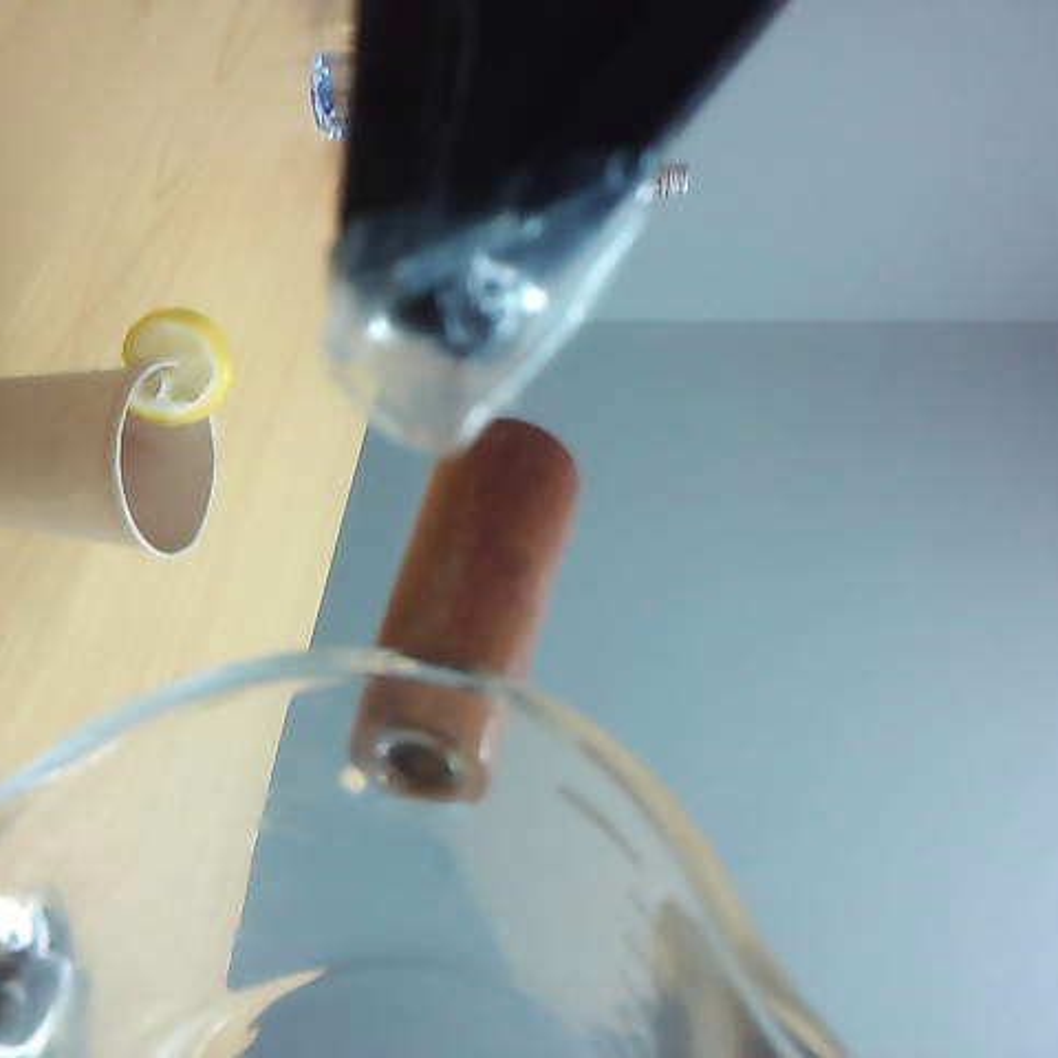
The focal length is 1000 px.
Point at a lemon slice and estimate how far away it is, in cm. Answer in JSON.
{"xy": [179, 395], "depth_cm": 37.4}
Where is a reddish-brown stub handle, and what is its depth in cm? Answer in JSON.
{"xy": [472, 585], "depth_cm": 10.4}
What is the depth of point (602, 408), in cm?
242.7
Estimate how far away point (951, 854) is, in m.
1.652
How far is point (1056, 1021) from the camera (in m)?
1.487
